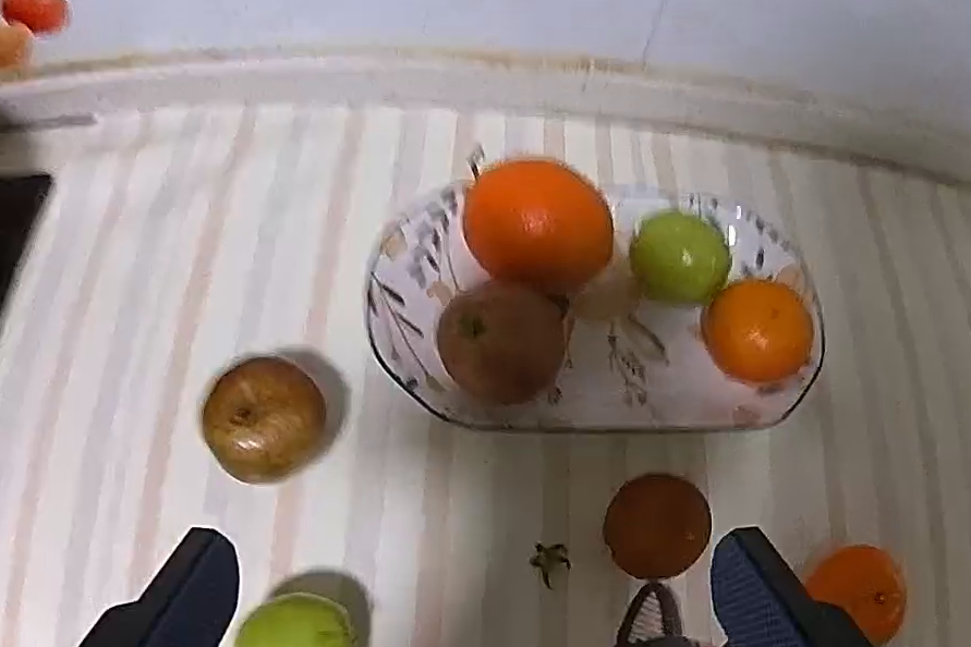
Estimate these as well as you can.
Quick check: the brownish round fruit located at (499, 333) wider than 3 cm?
Yes
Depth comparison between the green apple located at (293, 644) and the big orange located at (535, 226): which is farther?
The big orange lies farther out.
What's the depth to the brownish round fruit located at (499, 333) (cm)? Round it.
Maybe 31 cm.
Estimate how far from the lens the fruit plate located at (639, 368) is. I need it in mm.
Estimated at 374 mm.
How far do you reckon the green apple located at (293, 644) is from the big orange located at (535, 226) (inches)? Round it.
It comes to 9 in.
